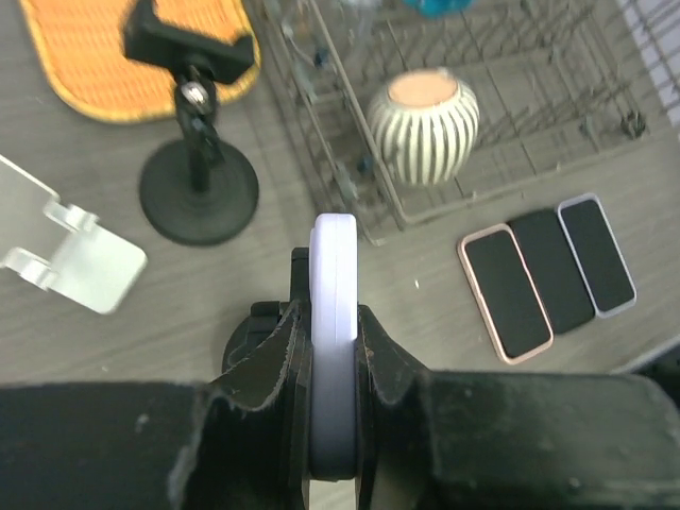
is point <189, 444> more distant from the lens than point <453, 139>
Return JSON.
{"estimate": false}
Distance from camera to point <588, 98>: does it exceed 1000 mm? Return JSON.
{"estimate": false}
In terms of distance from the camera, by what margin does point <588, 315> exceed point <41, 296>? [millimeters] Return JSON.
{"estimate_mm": 153}
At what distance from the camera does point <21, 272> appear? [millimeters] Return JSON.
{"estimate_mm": 302}
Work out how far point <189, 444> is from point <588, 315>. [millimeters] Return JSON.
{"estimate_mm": 574}
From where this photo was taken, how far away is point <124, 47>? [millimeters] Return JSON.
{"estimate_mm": 234}
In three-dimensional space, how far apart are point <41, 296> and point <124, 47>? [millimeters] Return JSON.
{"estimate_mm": 237}
